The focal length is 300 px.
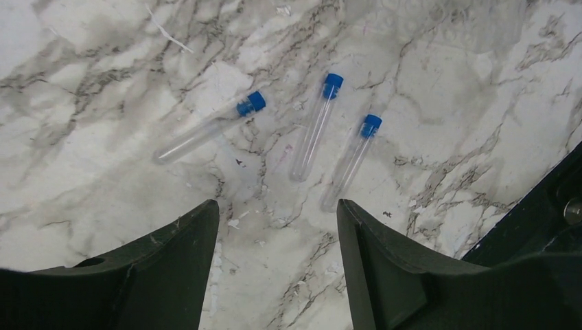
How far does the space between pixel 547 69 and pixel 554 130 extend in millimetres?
62

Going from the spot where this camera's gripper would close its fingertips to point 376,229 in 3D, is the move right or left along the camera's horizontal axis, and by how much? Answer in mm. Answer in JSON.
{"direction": "right", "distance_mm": 36}

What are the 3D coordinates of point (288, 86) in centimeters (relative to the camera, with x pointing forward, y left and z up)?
(22.3, 0.4, 6.2)

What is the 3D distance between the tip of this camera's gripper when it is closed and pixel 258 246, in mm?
96

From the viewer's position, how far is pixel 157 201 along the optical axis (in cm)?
20.9

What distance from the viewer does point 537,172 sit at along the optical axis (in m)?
0.30

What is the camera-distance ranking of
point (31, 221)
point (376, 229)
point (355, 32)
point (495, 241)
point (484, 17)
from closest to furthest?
1. point (376, 229)
2. point (31, 221)
3. point (355, 32)
4. point (484, 17)
5. point (495, 241)

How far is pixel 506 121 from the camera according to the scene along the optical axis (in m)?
0.28

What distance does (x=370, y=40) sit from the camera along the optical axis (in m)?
0.23

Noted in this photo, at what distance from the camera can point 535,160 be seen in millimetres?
299

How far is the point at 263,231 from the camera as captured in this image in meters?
0.23

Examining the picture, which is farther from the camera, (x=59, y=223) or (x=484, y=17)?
(x=484, y=17)

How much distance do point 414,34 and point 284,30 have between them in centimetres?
11.1

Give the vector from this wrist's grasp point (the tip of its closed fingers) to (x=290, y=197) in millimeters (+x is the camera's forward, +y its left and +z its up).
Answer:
(86, -5, -4)

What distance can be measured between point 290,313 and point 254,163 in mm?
130

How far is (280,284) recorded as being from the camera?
0.793 ft

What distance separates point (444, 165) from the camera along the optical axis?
27.0 centimetres

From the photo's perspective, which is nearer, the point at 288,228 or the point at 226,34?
the point at 226,34

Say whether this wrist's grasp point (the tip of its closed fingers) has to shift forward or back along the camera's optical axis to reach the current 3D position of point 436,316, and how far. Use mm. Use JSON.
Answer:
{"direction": "back", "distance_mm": 91}

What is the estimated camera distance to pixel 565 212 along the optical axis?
31.1 centimetres

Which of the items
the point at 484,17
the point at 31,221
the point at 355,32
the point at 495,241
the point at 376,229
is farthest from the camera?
the point at 495,241

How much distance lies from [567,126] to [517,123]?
6.9cm

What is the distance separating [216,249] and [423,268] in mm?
186

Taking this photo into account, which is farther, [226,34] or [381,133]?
[381,133]

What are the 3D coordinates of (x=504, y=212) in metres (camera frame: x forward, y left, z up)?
(0.296, -0.212, -0.044)

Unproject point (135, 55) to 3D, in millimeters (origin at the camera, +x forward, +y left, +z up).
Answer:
(194, 104, 74)

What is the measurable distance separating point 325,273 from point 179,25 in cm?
21.9
